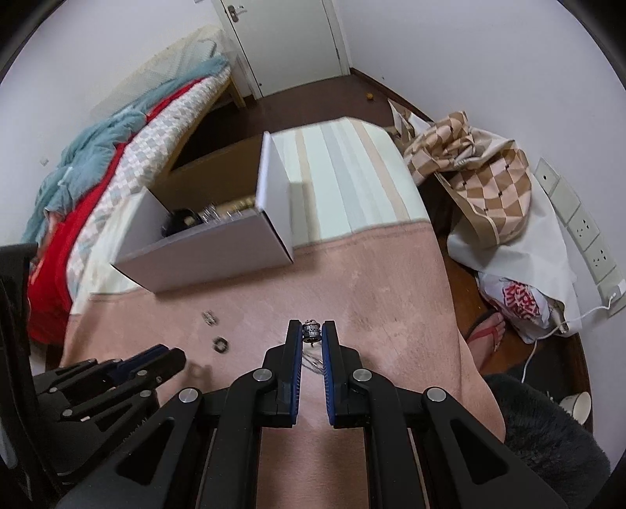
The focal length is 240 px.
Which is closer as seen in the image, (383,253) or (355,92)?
(383,253)

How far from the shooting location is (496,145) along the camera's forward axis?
1.361 feet

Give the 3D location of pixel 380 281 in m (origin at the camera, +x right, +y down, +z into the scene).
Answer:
(0.054, 0.012, 0.183)

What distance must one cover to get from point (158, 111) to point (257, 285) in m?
1.231

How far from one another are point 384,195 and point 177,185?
24.0 cm

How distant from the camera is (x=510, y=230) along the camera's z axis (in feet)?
1.311

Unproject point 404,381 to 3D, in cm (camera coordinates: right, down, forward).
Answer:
(6.3, 7.8, 14.0)

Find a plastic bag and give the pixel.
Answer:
(520, 304)

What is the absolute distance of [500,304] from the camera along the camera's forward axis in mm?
422

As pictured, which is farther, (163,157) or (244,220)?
(163,157)

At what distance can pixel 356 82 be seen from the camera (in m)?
1.553

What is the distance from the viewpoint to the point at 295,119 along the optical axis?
134.1cm

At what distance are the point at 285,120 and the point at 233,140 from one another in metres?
0.372

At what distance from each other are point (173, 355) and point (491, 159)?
2.400 ft

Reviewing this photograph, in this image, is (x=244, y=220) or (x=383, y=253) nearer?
(x=244, y=220)

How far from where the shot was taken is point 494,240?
1.391 feet

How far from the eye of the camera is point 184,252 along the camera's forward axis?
0.595ft

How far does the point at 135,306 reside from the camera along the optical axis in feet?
0.780
